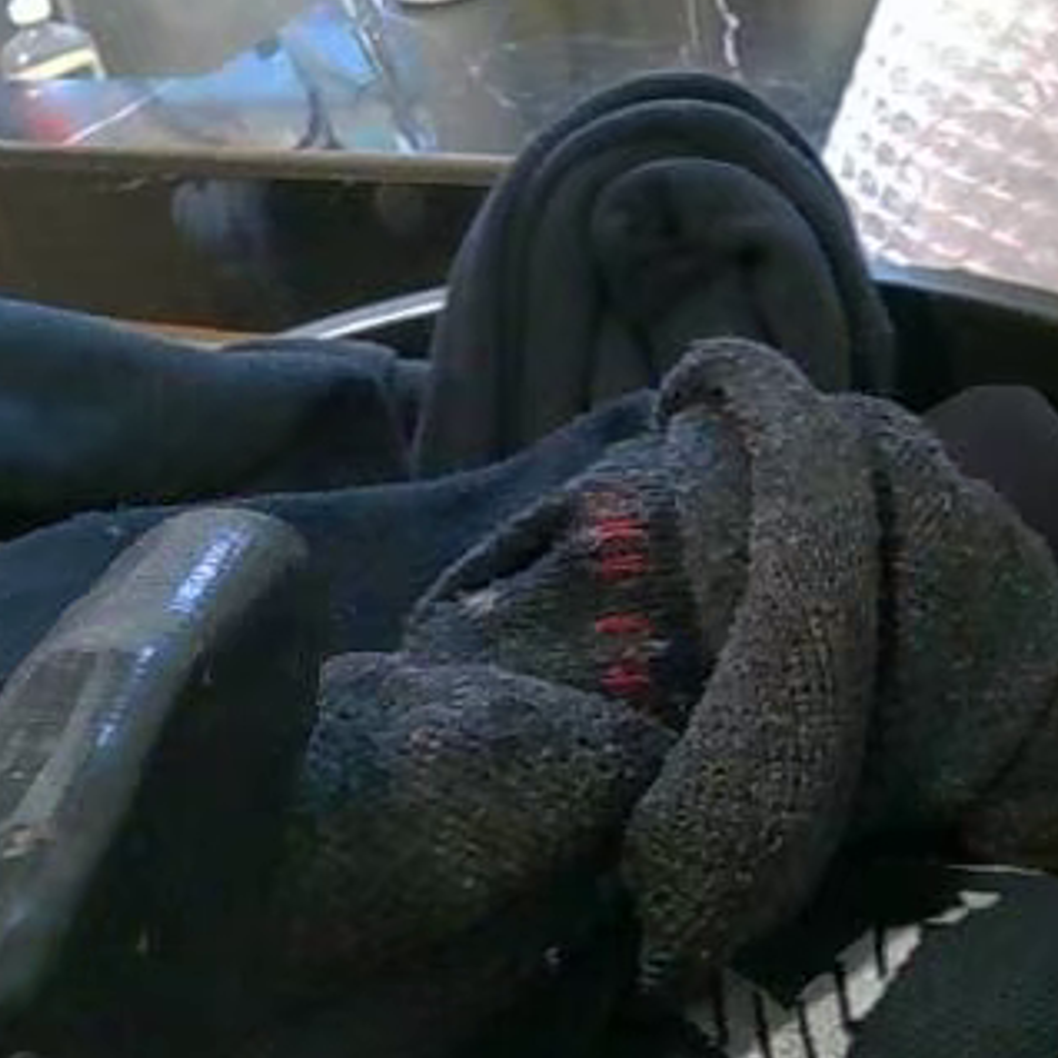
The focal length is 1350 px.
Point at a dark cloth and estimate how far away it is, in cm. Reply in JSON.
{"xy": [667, 221], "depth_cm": 22.0}
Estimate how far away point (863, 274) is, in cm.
22.0
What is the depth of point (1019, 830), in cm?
12.5
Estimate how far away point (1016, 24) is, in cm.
25.8
